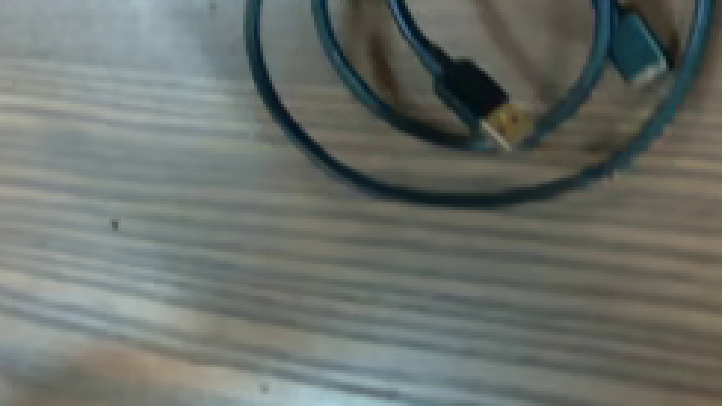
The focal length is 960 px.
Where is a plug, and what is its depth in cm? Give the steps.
Position in the image: (471, 93)
Edges: (445, 66), (520, 142)
Size in pixels = √((520 − 445)² + (142 − 66)²) = 107 px
True size ≈ 3.2 cm
Distance from the camera = focal length × true size ÷ size in pixels = 960 × 3.2 ÷ 107 = 28.7 cm
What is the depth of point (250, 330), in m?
0.386
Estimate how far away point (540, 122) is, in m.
0.314
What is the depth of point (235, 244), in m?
0.379
